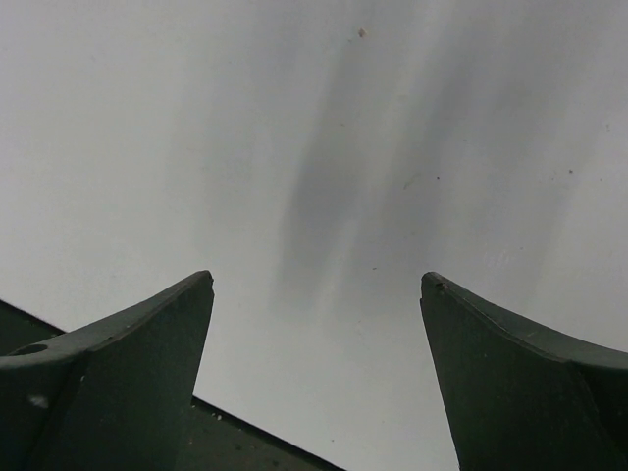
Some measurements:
**Question:** Quick one: depth of the surface at [128, 219] in centimeters?
**Answer:** 24.6 cm

**Question:** Quick one: depth of the surface at [31, 100] in centimeters?
**Answer:** 24.5 cm

**Question:** Quick one: depth of the surface at [114, 357] in centimeters?
**Answer:** 7.9 cm

**Question:** Quick one: depth of the surface at [437, 195] in centimeters?
**Answer:** 20.2 cm

